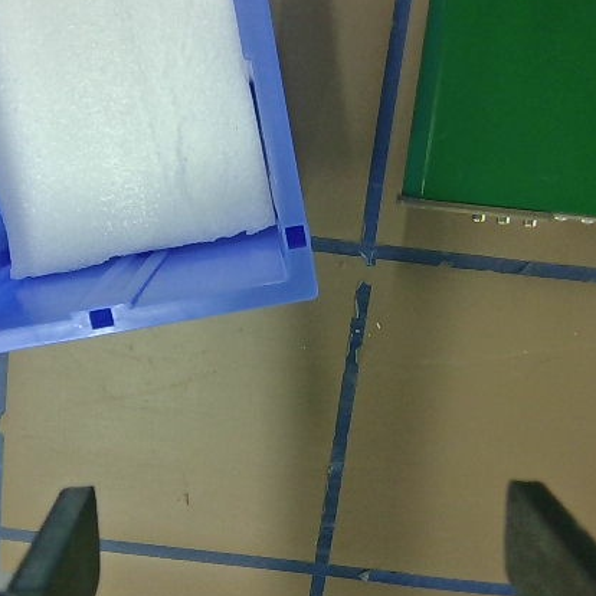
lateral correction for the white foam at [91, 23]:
left
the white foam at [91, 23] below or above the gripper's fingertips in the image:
above
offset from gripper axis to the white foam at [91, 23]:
left: 10.3 centimetres and up: 16.8 centimetres
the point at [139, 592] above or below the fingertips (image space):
below
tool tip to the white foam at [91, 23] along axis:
24.9 centimetres
